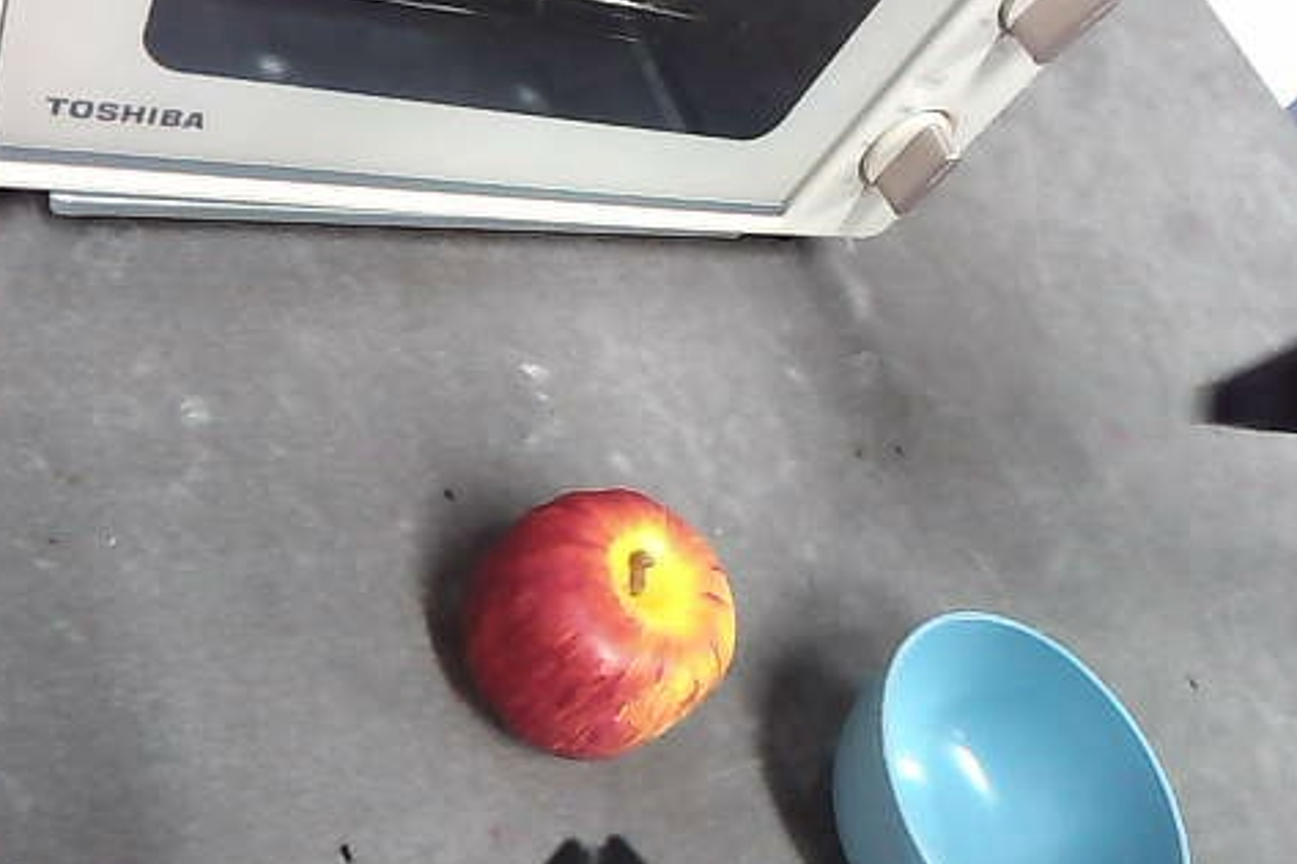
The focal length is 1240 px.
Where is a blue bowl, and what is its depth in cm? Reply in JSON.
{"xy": [1013, 805], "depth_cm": 43.1}
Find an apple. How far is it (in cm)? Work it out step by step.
Position in the image: (599, 621)
Opposite edges: (489, 708), (704, 536)
Size in pixels = sqrt((704 - 489)^2 + (708 - 536)^2) = 275 px
True size: about 7.7 cm
Depth = focal length * true size / size in pixels = 1240 * 7.7 / 275 = 34.7 cm
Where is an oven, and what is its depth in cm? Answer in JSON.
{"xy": [470, 20], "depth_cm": 35.2}
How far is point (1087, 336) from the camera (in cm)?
65.1
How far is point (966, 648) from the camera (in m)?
0.406
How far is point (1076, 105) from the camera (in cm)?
78.7
